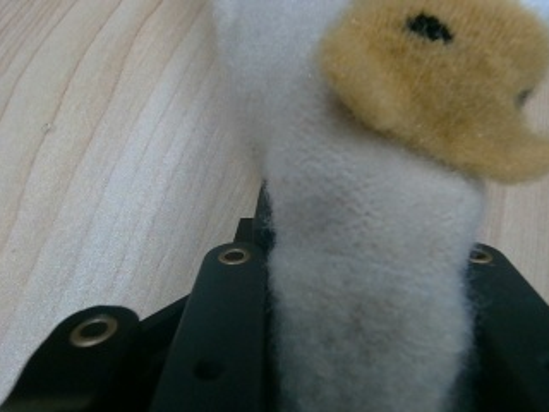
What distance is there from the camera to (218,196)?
0.396 feet

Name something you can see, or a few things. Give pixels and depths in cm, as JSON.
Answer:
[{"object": "fuzzy cream-and-tan plush glove", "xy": [373, 284], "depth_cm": 6.2}]

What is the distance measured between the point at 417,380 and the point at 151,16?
6.01 inches

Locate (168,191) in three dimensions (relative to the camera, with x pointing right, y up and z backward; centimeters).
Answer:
(-3.3, 0.5, -12.1)

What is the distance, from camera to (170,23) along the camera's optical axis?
0.15 m

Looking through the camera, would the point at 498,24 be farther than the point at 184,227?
No

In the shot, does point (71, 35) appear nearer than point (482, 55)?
No

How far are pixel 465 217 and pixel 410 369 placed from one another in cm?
2.8

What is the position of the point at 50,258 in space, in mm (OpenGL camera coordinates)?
(-63, -15, -111)

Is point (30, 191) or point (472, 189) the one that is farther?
point (30, 191)

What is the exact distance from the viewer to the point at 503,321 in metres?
0.06

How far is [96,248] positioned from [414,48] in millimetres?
99

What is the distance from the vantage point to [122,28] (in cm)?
14.5

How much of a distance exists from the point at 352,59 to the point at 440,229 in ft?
0.11

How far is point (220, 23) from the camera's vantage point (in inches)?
5.58

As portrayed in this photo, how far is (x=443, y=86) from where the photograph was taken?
0.196ft

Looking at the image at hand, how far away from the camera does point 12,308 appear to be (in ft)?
0.35

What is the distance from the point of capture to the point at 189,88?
0.446 ft
